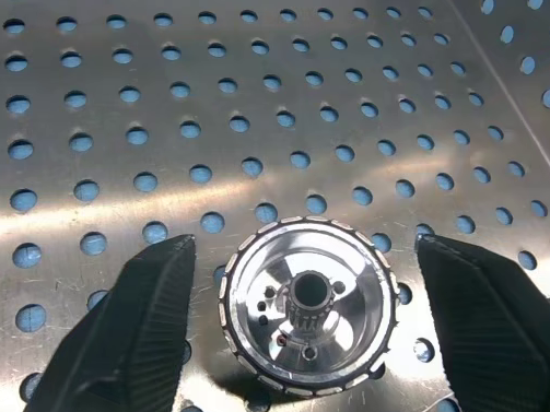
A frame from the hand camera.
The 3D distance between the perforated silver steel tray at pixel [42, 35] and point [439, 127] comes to 0.163 metres.
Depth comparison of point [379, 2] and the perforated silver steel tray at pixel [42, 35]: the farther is point [379, 2].
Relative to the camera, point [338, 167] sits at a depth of 0.163 metres.
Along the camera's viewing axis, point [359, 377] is 0.106 metres out.
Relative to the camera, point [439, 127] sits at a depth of 0.182 metres.
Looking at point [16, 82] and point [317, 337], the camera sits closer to point [317, 337].
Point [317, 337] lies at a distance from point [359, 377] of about 0.013 metres.
